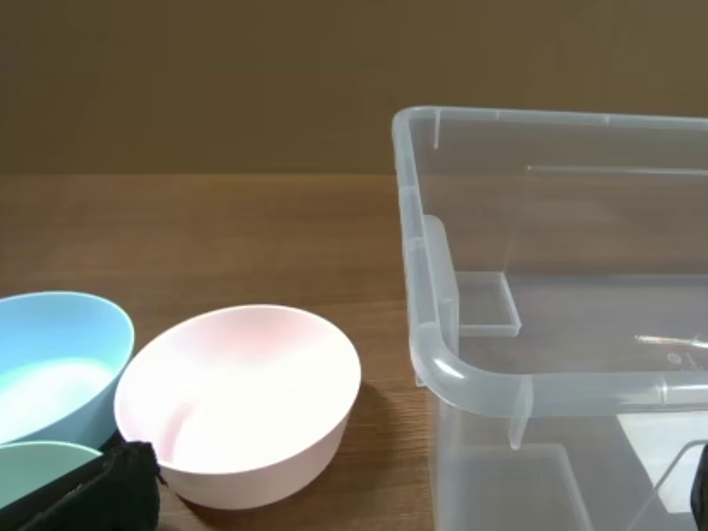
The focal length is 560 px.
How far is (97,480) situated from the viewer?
0.276 feet

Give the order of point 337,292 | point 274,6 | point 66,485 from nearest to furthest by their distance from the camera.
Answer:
1. point 66,485
2. point 337,292
3. point 274,6

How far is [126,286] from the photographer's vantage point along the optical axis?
0.447 metres

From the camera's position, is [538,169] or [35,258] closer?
[538,169]

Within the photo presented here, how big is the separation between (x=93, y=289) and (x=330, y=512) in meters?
0.267

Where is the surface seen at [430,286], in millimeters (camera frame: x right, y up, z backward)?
(28, -7, -197)

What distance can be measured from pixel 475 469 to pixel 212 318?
19.0 cm

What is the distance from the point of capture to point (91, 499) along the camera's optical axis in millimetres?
82

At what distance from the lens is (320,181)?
0.602m

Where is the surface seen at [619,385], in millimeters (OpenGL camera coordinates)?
(79, -36, -157)

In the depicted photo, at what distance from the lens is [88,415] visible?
0.937ft

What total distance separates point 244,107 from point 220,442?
0.374 meters

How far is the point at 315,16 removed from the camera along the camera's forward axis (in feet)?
1.757

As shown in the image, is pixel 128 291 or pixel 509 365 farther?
pixel 128 291

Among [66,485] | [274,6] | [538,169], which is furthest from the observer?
[274,6]

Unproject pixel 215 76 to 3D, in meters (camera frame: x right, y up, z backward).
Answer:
(-0.132, 0.184, -0.567)

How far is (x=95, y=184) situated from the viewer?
600mm

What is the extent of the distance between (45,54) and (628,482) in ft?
1.965

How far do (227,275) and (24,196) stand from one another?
0.846 feet

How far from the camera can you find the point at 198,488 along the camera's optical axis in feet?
0.831

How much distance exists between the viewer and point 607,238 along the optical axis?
41.3cm

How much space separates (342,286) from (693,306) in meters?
0.274

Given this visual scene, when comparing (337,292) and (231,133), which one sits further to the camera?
(231,133)
